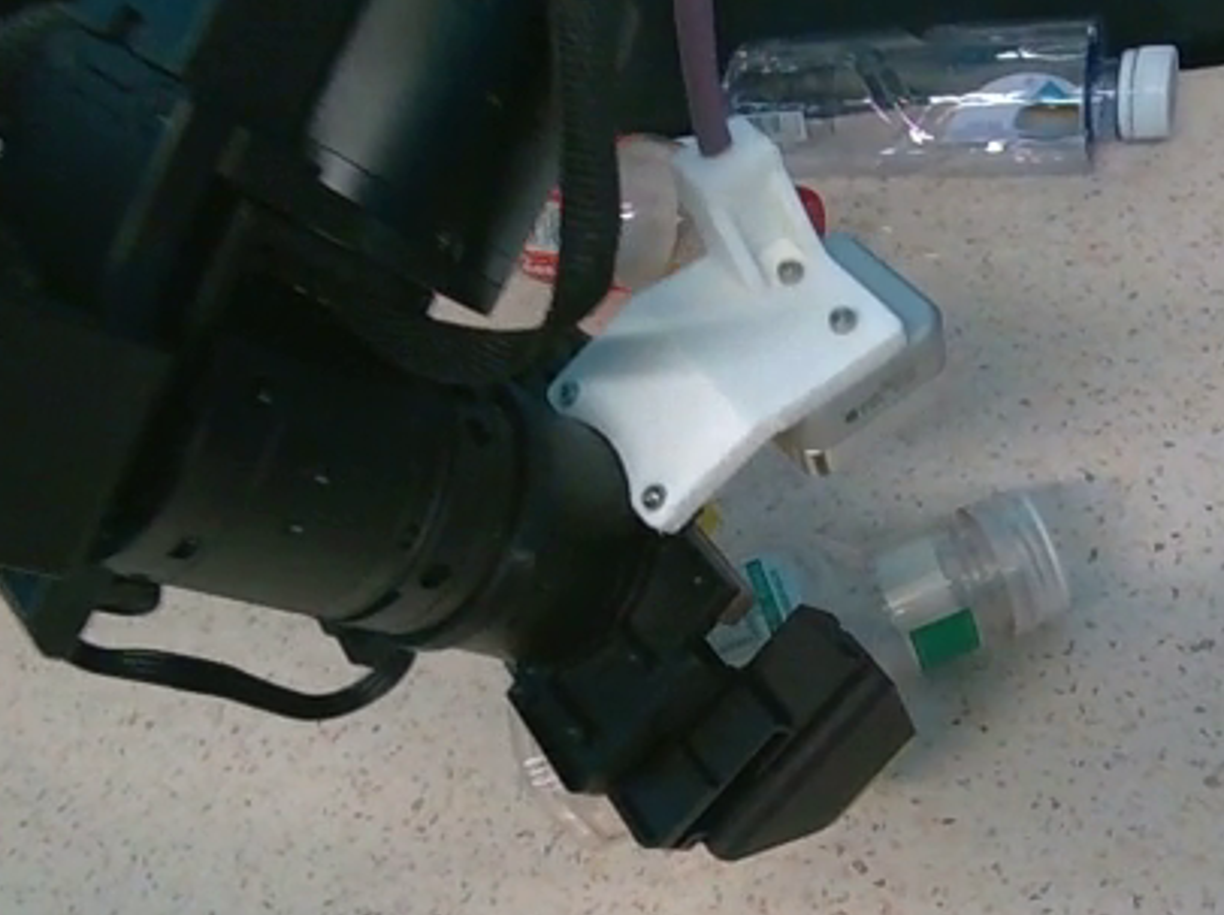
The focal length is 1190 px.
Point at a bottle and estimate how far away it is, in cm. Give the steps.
Location: (953, 98)
Endpoints: (951, 30), (953, 174)
Size in pixels = sqrt((953 - 951)^2 + (174 - 30)^2) = 144 px
Real size ≈ 5.4 cm
Depth = focal length * real size / size in pixels = 1190 * 5.4 / 144 = 44.6 cm
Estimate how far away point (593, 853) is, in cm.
36.6
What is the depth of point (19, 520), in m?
0.155
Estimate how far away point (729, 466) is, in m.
0.248
